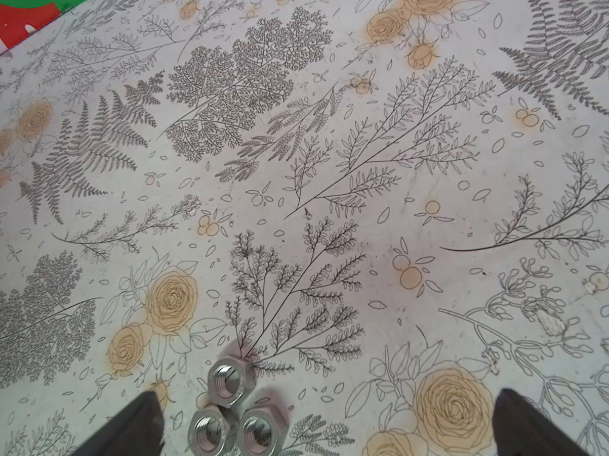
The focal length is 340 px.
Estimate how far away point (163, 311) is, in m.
0.231
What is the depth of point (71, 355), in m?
0.238
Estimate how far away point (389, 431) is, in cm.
17.9
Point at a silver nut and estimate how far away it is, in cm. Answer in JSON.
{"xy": [264, 426], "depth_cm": 19.2}
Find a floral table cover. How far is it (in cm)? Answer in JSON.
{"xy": [419, 163], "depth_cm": 22.0}
